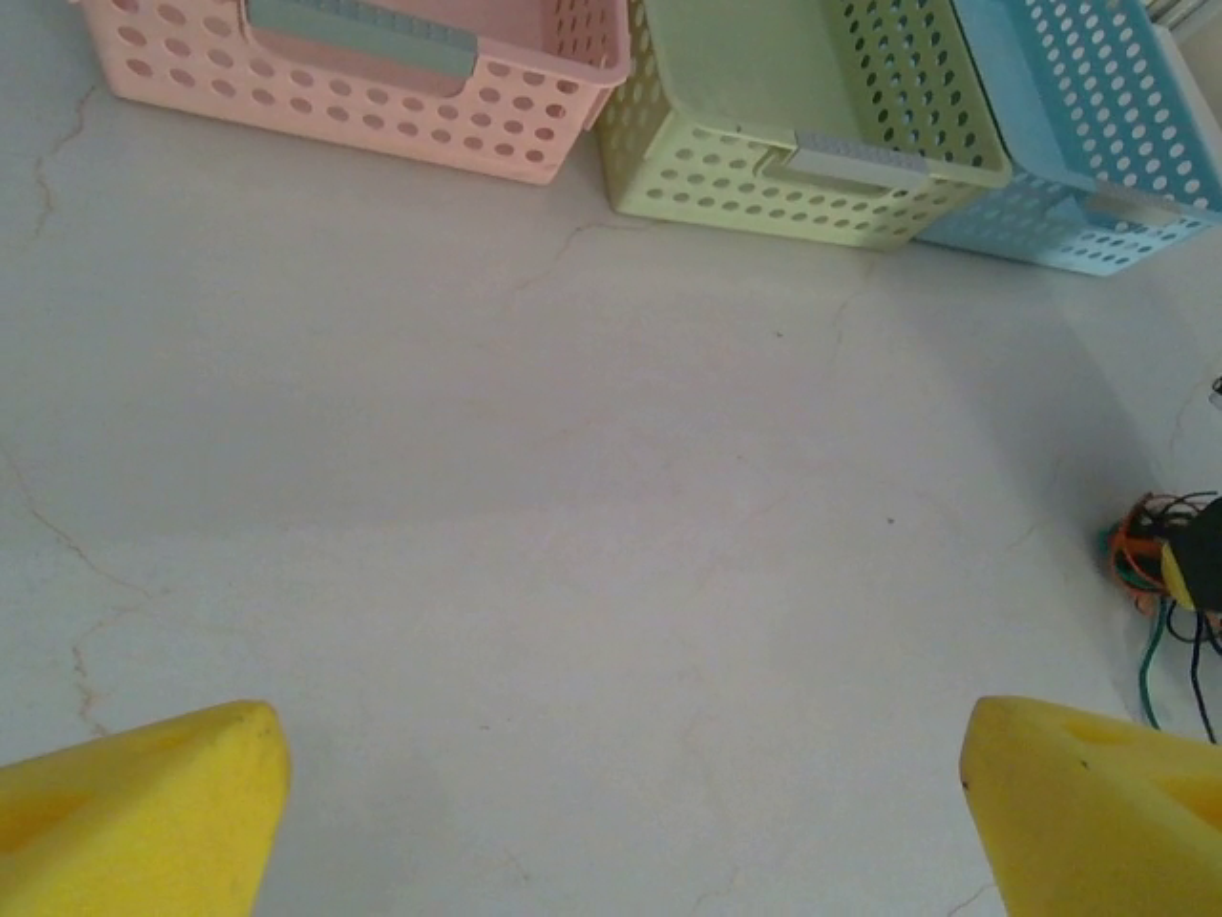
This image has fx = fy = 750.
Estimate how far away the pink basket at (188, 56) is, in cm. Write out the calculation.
True size ≈ 20.0 cm
Edges: (115, 91), (610, 91)
Apparent size = 610 - 115 = 495 px
Distance = focal length * true size / apparent size = 750 * 20.0 / 495 = 30.3 cm
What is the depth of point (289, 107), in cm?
31.1
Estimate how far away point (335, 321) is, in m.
0.31
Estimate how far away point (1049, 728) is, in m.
0.08
